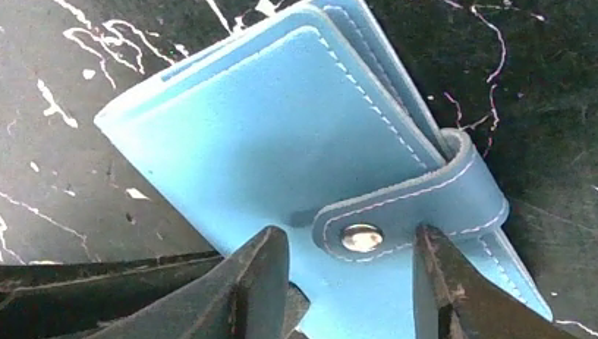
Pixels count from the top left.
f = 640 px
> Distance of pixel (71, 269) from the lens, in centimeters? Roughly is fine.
Approx. 18 centimeters
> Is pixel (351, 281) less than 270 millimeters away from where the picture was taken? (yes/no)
Yes
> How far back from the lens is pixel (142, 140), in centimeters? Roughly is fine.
Approx. 16 centimeters
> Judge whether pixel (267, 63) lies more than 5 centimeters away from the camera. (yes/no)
Yes
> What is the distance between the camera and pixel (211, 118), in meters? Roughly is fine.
Approx. 0.14 meters
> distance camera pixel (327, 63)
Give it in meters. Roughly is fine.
Approx. 0.12 meters
